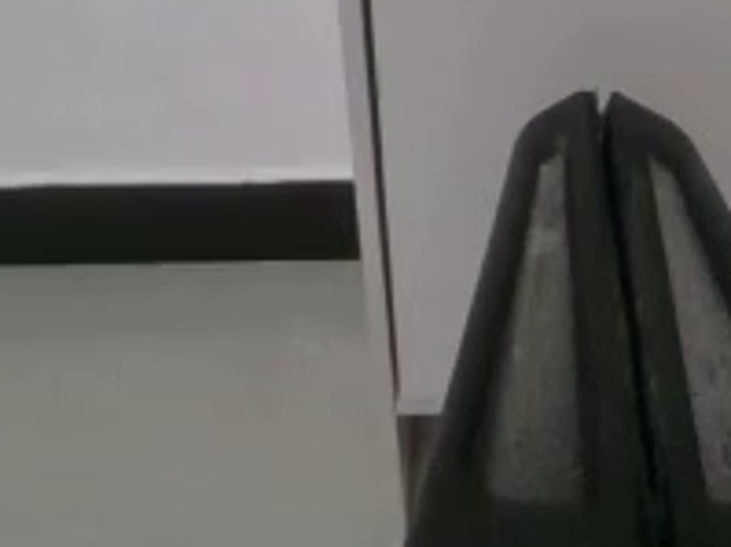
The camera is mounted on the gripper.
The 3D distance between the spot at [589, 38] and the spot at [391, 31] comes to 2.7 inches.
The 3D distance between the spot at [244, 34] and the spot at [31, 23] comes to 4.7 inches.
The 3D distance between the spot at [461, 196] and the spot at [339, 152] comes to 11.9 inches.
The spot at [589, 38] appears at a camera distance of 16.2 inches.
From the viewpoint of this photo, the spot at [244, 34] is 27.6 inches away.
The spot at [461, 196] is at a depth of 18.1 inches.
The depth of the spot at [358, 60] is 16.3 inches.
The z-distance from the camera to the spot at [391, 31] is 16.1 inches.
